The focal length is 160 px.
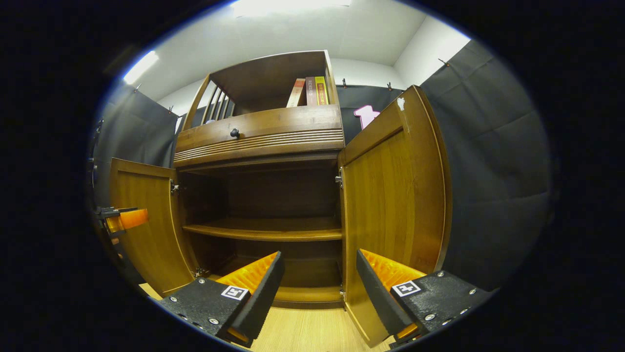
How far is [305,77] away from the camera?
68.1 cm

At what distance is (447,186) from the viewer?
0.281ft

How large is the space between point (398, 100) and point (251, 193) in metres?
0.816

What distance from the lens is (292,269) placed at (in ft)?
2.211

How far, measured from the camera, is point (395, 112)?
5.12 inches

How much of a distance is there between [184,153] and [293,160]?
40.0 centimetres

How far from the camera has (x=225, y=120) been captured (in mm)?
411

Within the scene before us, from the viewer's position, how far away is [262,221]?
24.58 inches

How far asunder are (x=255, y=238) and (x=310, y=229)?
0.563 feet

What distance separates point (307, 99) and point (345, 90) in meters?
0.701

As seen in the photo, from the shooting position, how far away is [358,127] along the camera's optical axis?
0.986 m

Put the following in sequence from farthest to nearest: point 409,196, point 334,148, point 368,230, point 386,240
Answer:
point 334,148 > point 368,230 > point 386,240 > point 409,196

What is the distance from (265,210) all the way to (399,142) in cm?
77.5

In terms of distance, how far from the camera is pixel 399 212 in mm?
146

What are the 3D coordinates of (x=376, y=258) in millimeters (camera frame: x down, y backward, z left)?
(80, -115, -55)

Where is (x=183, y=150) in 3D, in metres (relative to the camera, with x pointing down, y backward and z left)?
(-0.118, -0.402, 0.461)

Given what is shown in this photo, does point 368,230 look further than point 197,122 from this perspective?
No

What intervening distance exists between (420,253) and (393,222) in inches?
2.25

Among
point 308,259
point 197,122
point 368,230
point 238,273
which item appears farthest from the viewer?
point 197,122

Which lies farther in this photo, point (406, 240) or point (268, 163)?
point (268, 163)

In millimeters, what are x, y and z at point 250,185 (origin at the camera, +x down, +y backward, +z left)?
(33, -798, 343)

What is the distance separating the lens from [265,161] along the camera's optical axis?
39.8 centimetres

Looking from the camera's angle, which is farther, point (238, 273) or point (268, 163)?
point (268, 163)
